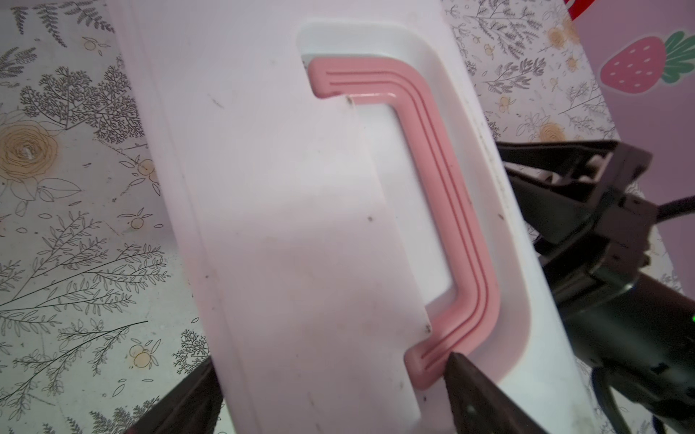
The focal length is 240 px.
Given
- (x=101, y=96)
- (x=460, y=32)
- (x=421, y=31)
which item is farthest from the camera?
(x=460, y=32)

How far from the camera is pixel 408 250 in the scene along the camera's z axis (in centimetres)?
10.4

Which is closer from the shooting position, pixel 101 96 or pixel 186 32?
pixel 186 32

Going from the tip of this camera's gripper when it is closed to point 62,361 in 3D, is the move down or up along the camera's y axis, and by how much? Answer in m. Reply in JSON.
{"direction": "down", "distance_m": 0.036}

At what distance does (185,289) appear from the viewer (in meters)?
0.188

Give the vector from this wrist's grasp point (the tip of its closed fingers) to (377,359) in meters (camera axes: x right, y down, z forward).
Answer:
(0.015, -0.007, -0.009)

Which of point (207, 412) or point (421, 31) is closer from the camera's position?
point (207, 412)

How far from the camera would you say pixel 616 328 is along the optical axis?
105 millimetres

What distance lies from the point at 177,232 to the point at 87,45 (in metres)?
0.239

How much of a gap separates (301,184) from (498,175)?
0.284 feet

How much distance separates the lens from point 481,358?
101 millimetres

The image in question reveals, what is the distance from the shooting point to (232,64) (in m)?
0.083

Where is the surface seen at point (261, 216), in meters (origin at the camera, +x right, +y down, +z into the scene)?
(-0.025, -0.003, 0.079)

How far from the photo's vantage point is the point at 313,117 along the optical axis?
0.089 metres

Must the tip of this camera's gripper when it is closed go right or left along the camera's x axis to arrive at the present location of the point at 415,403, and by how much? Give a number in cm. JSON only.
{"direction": "right", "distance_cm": 2.9}

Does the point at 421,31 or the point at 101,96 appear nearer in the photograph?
the point at 421,31

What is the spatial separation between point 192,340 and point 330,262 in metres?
0.162

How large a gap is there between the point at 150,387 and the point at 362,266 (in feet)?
0.637

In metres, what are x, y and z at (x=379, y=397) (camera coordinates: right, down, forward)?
(0.014, 0.056, 0.084)

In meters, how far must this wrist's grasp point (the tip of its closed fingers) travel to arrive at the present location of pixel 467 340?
0.054

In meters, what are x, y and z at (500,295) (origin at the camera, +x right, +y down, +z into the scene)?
(0.071, 0.028, 0.105)

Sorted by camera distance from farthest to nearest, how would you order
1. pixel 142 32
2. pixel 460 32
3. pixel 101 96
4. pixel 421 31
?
pixel 460 32, pixel 101 96, pixel 421 31, pixel 142 32

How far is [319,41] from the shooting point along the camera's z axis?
3.86 inches

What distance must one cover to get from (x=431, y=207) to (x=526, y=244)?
4.3 cm

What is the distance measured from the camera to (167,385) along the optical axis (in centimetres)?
17.7

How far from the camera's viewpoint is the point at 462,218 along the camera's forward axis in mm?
104

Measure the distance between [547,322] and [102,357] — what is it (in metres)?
0.270
